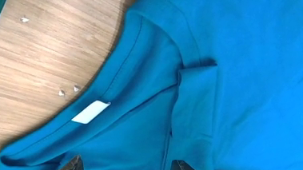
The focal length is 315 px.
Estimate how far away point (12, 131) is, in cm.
23.2
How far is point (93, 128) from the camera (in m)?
0.253
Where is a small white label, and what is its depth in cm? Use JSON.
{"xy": [91, 111], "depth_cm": 23.8}
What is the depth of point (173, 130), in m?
0.297
